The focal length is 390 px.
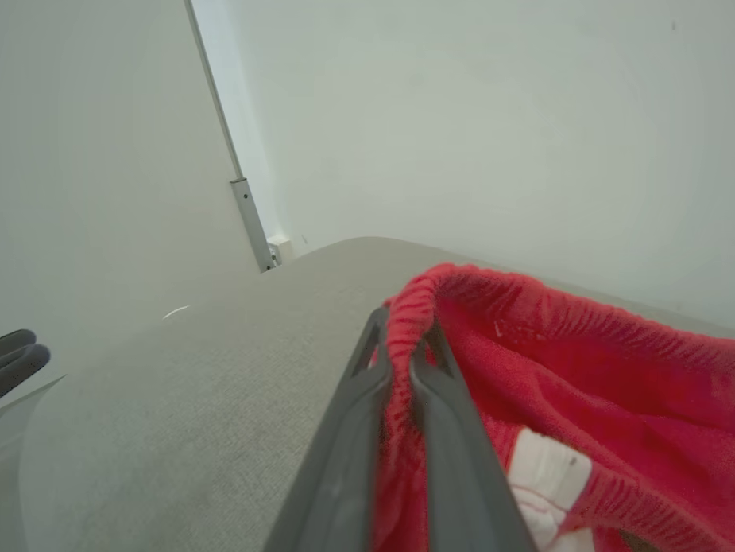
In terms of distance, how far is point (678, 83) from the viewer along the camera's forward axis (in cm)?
37.6

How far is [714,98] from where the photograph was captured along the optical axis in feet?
1.166

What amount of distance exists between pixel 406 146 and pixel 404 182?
0.064 m

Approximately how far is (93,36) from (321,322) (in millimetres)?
835

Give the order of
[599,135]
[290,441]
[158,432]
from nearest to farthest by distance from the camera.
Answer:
1. [290,441]
2. [158,432]
3. [599,135]

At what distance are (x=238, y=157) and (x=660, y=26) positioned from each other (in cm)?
95.0

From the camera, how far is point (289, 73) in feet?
2.915

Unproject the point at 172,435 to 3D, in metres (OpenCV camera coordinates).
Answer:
(-0.161, 0.132, 0.331)

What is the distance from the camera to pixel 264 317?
1.588 ft

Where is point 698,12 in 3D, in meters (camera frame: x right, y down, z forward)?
(0.320, -0.259, 0.347)

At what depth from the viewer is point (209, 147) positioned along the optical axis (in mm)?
1036

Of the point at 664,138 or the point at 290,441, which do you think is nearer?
the point at 290,441

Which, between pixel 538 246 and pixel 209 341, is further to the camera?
pixel 538 246

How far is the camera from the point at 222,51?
1.004 meters

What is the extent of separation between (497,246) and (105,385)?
0.552 metres

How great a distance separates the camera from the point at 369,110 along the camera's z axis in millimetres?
740

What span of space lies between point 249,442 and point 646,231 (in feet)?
1.609

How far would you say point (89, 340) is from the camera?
3.055ft

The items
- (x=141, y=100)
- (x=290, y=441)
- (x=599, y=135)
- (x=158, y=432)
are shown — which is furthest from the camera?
(x=141, y=100)

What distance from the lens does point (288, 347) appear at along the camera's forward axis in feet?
1.323

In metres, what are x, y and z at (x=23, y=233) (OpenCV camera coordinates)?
(-0.674, -0.082, 0.836)

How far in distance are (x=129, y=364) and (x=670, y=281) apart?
0.655 meters

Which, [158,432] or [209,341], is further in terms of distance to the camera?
[209,341]
